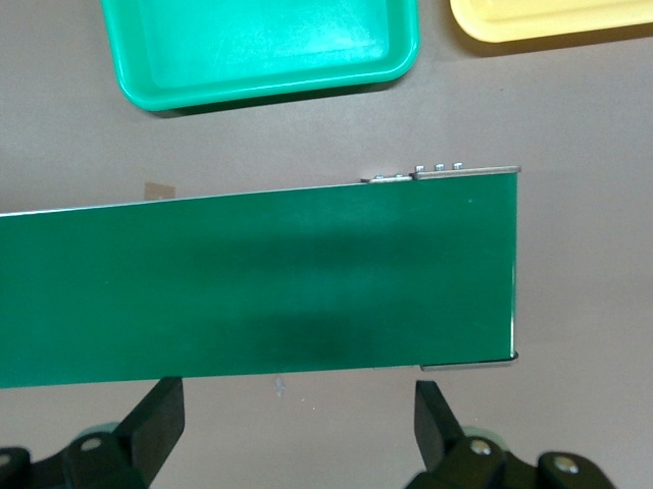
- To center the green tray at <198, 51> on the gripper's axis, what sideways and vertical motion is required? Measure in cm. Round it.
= left 10; up 21
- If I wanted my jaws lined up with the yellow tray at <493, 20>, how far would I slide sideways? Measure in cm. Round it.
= right 15
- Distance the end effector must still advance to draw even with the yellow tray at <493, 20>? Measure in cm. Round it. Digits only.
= 19
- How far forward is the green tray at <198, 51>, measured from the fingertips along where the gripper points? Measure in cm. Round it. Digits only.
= 21
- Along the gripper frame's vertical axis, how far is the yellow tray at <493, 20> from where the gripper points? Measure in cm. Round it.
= up 23
